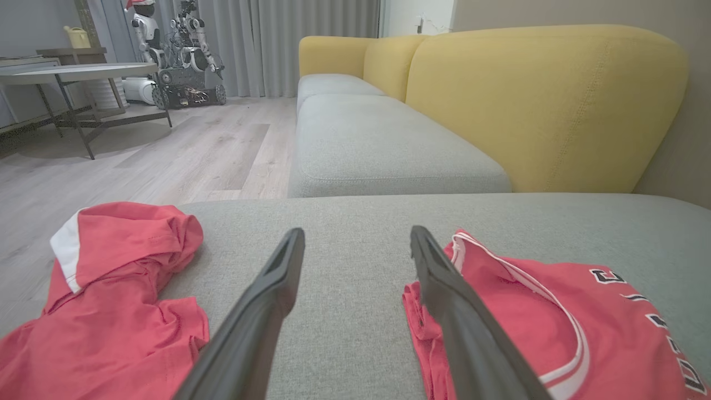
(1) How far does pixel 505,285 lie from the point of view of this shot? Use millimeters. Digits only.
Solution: 250
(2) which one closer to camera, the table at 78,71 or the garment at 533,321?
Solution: garment
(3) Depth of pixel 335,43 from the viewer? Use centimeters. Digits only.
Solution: 255.7
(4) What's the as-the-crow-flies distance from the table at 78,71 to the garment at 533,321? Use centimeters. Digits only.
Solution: 212.7
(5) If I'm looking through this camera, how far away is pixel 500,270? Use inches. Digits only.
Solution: 9.7
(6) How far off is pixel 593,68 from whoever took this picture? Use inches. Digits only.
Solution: 21.5
